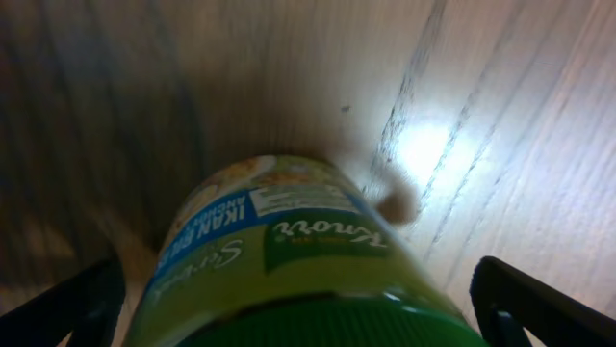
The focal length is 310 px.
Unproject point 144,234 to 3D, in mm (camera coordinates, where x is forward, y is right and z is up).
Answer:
(98, -51, -20)

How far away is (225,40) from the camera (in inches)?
3.26

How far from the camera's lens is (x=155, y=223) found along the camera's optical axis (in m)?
0.097

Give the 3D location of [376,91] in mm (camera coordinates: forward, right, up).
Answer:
(95, 22, 25)

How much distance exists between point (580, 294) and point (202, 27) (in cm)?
19.9

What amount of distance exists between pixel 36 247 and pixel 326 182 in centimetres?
9.0

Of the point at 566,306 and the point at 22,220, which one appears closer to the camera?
the point at 566,306

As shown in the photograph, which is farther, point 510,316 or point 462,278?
point 462,278

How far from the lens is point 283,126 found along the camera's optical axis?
94mm

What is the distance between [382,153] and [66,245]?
4.06 inches

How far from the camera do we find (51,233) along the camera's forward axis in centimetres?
9.3

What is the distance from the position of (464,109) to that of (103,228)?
121 mm

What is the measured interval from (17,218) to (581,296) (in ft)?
0.755

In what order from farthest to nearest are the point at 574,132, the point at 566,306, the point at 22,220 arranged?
the point at 574,132, the point at 22,220, the point at 566,306

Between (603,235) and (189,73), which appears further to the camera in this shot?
(603,235)

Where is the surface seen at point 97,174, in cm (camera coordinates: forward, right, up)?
(8.9, -6.0, -0.1)

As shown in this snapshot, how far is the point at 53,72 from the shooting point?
78 mm

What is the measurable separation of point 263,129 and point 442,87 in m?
0.058

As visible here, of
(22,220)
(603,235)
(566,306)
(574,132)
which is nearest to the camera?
(566,306)

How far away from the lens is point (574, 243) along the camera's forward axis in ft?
0.445

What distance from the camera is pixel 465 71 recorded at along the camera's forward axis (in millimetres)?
98

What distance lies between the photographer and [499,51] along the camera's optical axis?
0.321 ft

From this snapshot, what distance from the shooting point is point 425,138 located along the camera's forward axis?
0.341 ft
